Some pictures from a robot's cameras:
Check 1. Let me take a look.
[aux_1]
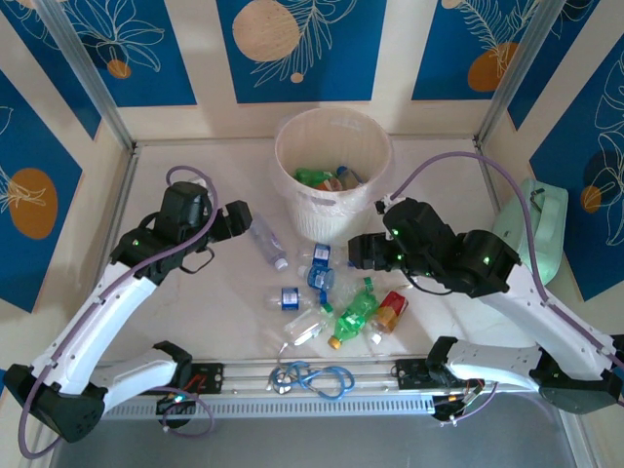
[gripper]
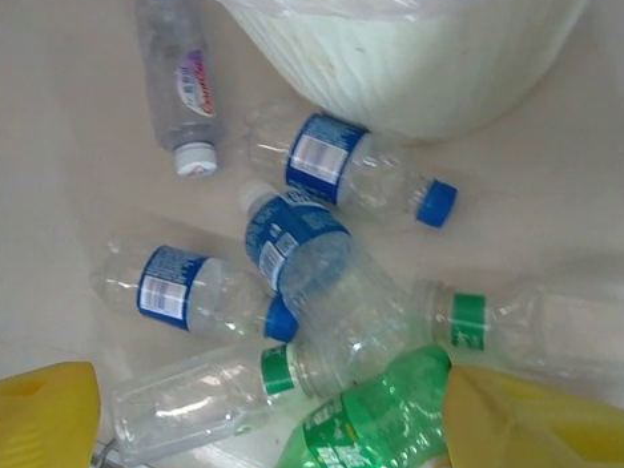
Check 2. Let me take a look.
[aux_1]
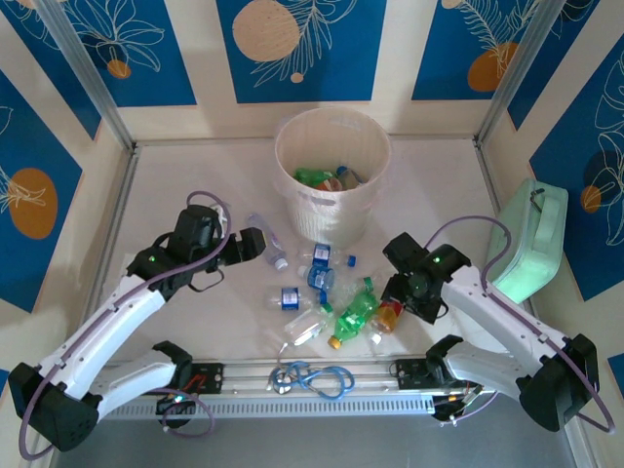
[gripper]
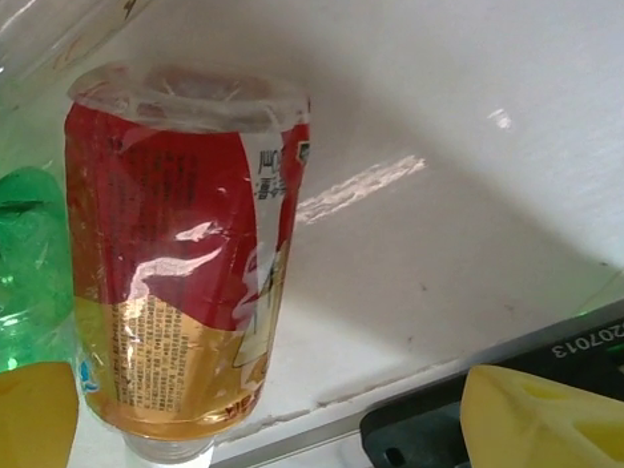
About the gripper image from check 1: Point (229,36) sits 45 cm from the camera.
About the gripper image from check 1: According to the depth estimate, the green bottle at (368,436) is 31 cm from the camera.
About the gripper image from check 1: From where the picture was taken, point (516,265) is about 36 cm away.
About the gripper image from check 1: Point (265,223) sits 35 cm from the camera.
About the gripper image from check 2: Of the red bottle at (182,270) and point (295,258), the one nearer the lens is the red bottle at (182,270).
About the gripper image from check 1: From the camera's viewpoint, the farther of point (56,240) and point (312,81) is point (56,240).
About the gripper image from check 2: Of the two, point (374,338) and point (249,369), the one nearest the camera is point (249,369).
